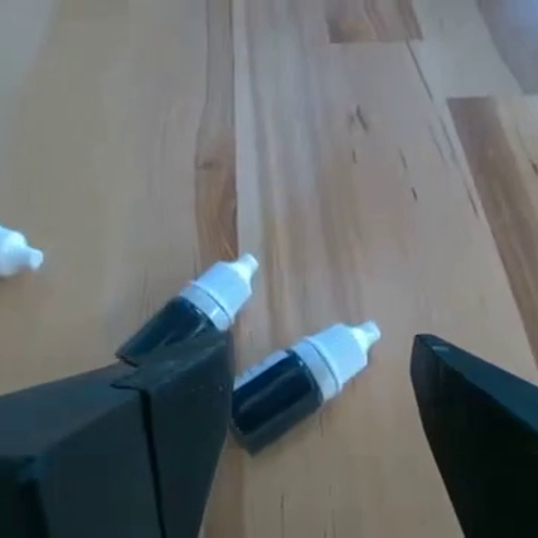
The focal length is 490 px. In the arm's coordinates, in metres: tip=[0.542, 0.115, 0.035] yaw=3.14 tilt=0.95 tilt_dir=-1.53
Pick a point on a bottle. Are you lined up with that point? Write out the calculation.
Bottle: at (296, 380)
Where the gripper would land if lowered straight down: (328, 387)
Error right in the image ≈ -0.008 m
Error up in the image ≈ 0.001 m
Image right, in the arm's axes = (cos(yaw), sin(yaw)) = (cos(3.14), sin(3.14)) = (-1.000, 0.002)
Image up, in the arm's axes = (-sin(yaw), cos(yaw)) = (-0.002, -1.000)
Move = error right · image right + error up · image up = -0.008 · (-1.000, 0.002) + 0.001 · (-0.002, -1.000) = (0.008, -0.001) m
Goal = tip + move = (0.542, 0.115) + (0.008, -0.001) = (0.550, 0.114) m
Length of the move = √(0.008² + (-0.001)²) = 0.008 m
Lined up (within 0.02 m)? 0.008 < 0.02, so yes
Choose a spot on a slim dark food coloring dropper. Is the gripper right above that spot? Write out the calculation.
Slim dark food coloring dropper: at (201, 311)
Where the gripper would land if lowered straight down: (328, 387)
Error right in the image ≈ -0.035 m
Error up in the image ≈ 0.020 m
Image right, in the arm's axes = (cos(yaw), sin(yaw)) = (cos(3.14), sin(3.14)) = (-1.000, 0.002)
Image up, in the arm's axes = (-sin(yaw), cos(yaw)) = (-0.002, -1.000)
Move = error right · image right + error up · image up = -0.035 · (-1.000, 0.002) + 0.020 · (-0.002, -1.000) = (0.035, -0.020) m
Goal = tip + move = (0.542, 0.115) + (0.035, -0.020) = (0.577, 0.095) m
Length of the move = √(0.035² + (-0.020)²) = 0.040 m
Lined up (within 0.02 m)? 0.040 ≥ 0.02, so no
